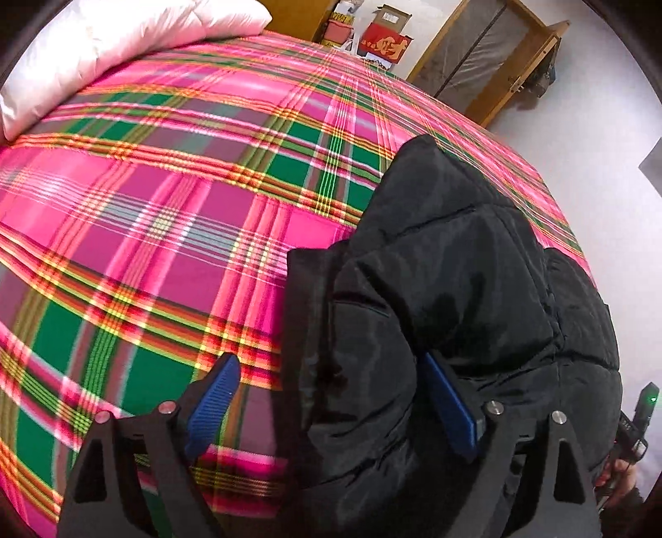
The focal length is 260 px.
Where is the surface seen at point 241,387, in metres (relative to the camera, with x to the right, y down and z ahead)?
(-0.046, 0.056, 0.124)

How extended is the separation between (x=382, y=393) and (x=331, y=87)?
1.676 ft

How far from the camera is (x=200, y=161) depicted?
0.186m

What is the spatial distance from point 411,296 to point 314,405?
0.066 metres

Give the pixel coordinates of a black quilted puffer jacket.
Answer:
(464,290)

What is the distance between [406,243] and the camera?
111mm

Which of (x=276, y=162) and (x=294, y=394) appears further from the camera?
(x=276, y=162)

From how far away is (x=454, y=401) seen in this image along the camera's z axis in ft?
0.245

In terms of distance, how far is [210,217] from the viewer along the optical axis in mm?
166

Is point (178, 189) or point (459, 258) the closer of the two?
point (459, 258)

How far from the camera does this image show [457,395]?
0.076 m

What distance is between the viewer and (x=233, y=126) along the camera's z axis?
8.78 inches

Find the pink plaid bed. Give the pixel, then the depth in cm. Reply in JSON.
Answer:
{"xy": [166, 232], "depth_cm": 14.7}

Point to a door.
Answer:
(488,62)

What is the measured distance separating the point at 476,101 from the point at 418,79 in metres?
0.720

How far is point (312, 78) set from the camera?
0.389 meters

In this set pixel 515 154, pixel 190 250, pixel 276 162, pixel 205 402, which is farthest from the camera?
pixel 515 154

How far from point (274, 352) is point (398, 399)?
7.4 centimetres

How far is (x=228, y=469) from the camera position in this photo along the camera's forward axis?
0.325 feet

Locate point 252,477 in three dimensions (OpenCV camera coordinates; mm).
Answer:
(-40, 102, 102)
